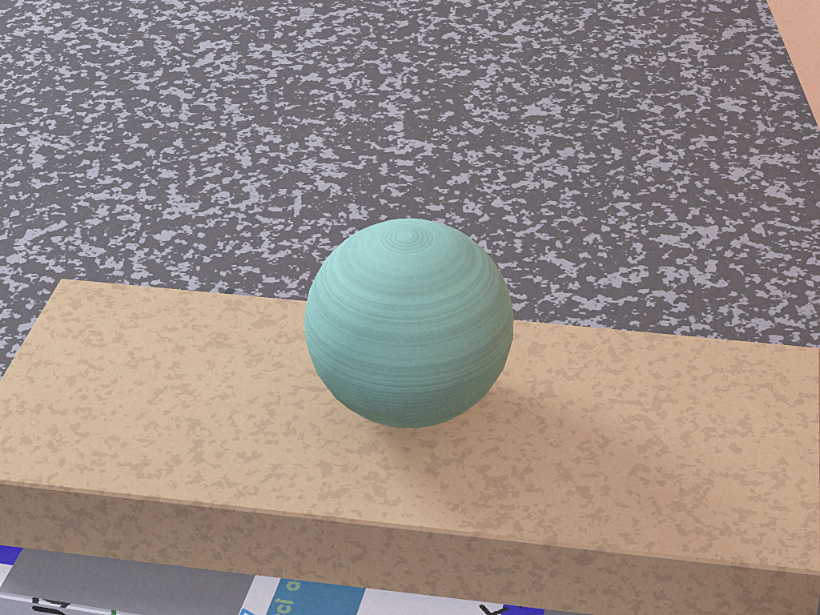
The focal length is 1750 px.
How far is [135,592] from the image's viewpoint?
1.486ft

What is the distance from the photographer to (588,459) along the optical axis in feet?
1.493

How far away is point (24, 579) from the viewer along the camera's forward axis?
458 millimetres

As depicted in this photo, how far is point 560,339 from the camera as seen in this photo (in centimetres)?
49.7

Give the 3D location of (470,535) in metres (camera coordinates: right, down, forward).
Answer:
(0.015, 0.056, 0.434)

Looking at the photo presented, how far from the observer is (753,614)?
0.432 metres

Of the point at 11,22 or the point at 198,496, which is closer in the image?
the point at 198,496

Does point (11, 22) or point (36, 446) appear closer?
point (36, 446)

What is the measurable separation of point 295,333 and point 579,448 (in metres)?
0.093

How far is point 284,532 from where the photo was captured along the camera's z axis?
445mm

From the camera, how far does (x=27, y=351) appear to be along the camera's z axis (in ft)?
1.632

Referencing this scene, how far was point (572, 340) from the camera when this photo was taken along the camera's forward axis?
496 mm

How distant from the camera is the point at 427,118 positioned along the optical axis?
784mm

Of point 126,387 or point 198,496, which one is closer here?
point 198,496

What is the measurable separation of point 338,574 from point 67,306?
125 mm

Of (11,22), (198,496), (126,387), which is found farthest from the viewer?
(11,22)

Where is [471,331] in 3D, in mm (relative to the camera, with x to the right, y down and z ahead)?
(15, 6, 436)

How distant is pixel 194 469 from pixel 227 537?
0.066ft

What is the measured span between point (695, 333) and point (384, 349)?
0.805 feet

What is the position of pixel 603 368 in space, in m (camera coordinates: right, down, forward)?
(0.054, 0.017, 0.486)

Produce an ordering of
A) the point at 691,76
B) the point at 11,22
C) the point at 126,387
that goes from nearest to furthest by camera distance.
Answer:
the point at 126,387
the point at 691,76
the point at 11,22

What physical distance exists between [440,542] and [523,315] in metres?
0.235

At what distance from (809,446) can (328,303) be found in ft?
0.430
